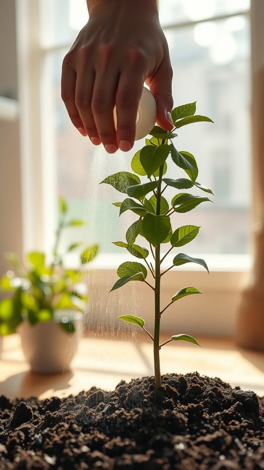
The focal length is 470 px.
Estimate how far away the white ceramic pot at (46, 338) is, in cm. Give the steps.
Edge pixels: (17, 331), (81, 331)
Real span ≈ 17.0 cm
Span in the image = 81 - 17 = 64 px
Distance = focal length * real span / span in the image = 470 * 17.0 / 64 = 124.8 cm
